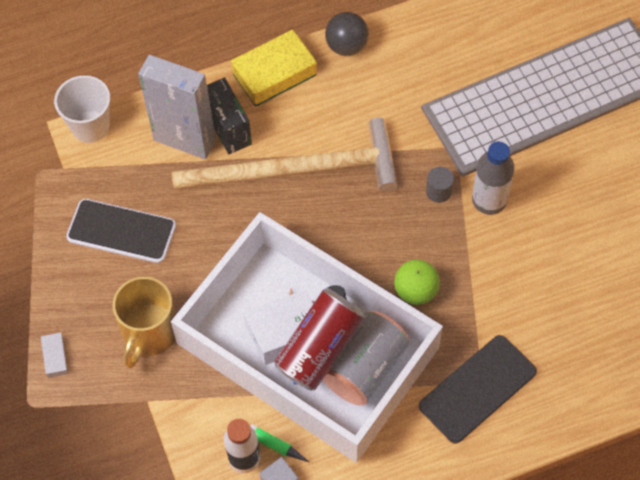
What's the depth of the bottle at (x=493, y=179) in this frame?
Answer:
1.98 m
what is distance of the ball at (x=346, y=34) to the camera
Answer:
2.14 m
Determine whether the box at (x=177, y=106) is positioned at a distance of less than 4.2 m from the camera.
Answer:
yes
For my depth test, please say which of the surface at (x=193, y=57) and the surface at (x=409, y=304) is the farther object.
Answer:
the surface at (x=193, y=57)
